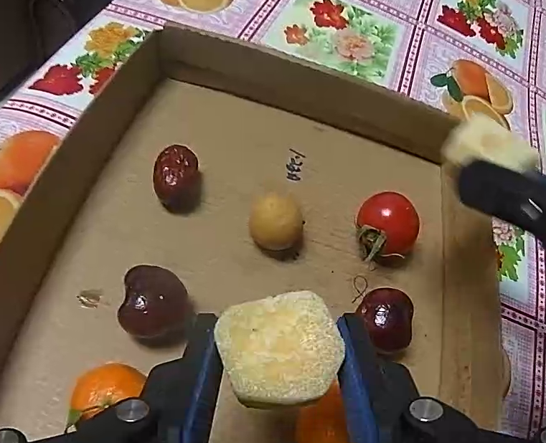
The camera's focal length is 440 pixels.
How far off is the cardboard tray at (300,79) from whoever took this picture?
0.25 m.
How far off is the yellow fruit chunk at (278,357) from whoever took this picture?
0.10 m.
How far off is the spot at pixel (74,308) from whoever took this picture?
0.18 m.
